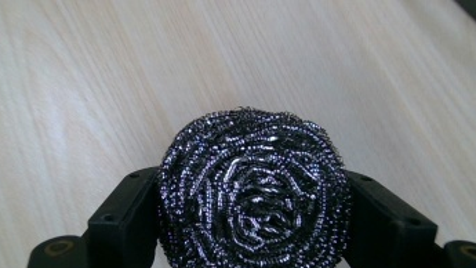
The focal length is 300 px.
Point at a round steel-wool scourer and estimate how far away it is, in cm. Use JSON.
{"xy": [254, 184], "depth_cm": 7.8}
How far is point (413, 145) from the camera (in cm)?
12.5
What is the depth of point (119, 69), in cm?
12.6
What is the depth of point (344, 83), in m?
0.127
